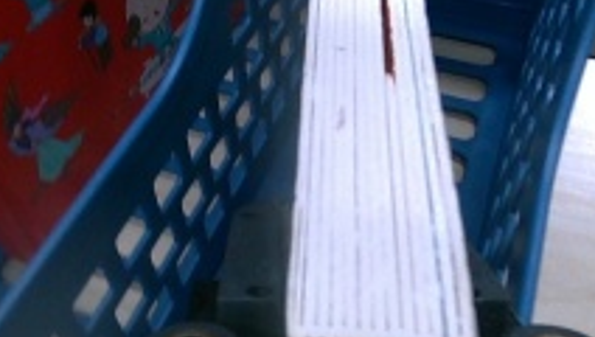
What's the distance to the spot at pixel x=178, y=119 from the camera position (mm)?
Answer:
Somewhere near 145 mm.
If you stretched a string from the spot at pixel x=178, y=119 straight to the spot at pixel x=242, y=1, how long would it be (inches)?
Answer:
It comes to 1.6 in.
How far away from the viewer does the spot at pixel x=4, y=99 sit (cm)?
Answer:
The spot at pixel x=4, y=99 sits about 16.9 cm away.
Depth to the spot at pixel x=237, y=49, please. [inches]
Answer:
Depth: 6.7 in.
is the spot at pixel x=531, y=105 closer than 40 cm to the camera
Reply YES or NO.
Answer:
YES
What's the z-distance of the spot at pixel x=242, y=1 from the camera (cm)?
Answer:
16.7 cm or so.
